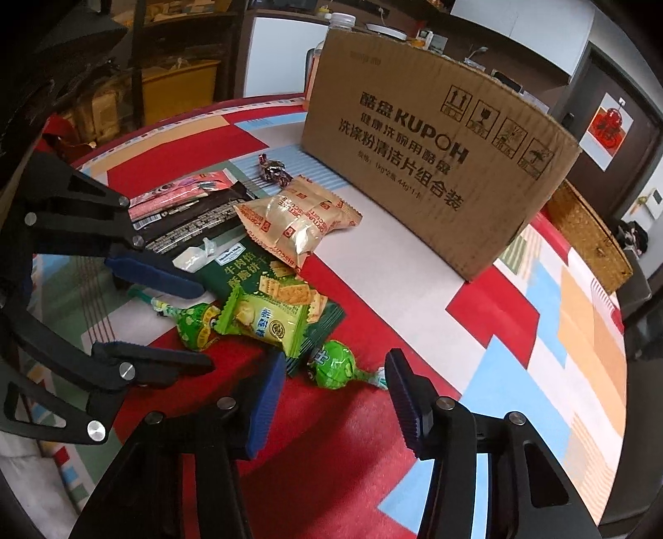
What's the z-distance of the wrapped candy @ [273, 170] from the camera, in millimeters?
Estimated at 209 millimeters.
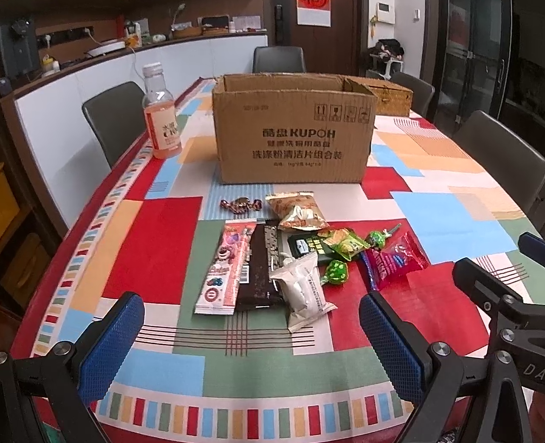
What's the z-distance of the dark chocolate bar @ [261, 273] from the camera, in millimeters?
Estimated at 263 millimeters.
